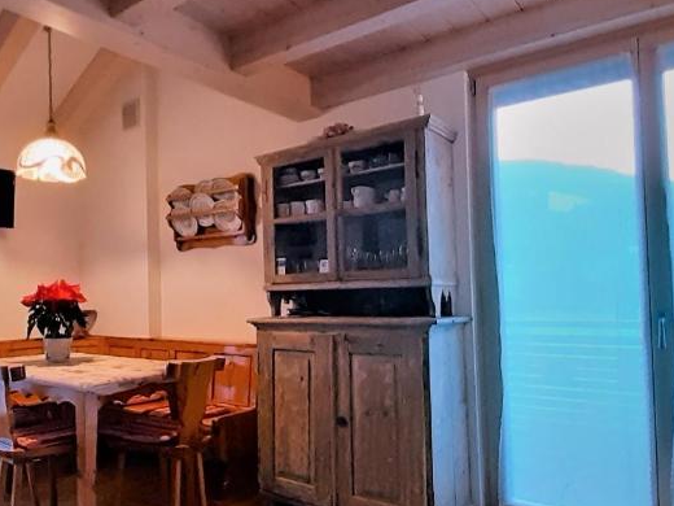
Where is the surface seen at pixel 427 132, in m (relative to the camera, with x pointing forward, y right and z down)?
(3.09, 0.42, -0.61)

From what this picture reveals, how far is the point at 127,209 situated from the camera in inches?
187

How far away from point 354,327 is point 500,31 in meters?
1.68

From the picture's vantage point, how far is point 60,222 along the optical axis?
488 centimetres

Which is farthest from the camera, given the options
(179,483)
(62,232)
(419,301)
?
(62,232)

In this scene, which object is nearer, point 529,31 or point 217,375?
point 529,31

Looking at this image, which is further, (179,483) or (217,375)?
(217,375)

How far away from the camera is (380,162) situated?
3240mm

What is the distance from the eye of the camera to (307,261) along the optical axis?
3495 mm

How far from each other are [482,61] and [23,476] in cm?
381

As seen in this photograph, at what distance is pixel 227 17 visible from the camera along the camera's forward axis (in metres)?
2.85

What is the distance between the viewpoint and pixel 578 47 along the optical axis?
317 cm

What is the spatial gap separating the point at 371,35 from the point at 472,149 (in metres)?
0.84

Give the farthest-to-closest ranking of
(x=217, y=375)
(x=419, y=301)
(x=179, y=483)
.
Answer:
(x=217, y=375) → (x=419, y=301) → (x=179, y=483)

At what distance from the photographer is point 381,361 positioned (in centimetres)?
299

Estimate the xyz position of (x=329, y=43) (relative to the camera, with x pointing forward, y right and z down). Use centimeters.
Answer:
(284, -6, -101)

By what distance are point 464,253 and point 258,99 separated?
146cm

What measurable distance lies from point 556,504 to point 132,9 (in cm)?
309

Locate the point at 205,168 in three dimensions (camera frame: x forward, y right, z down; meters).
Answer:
(4.34, -1.04, -0.66)

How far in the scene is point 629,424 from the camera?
299cm

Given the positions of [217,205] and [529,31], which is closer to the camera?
[529,31]

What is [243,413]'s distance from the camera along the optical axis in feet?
12.1

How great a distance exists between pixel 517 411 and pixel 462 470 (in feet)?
1.38
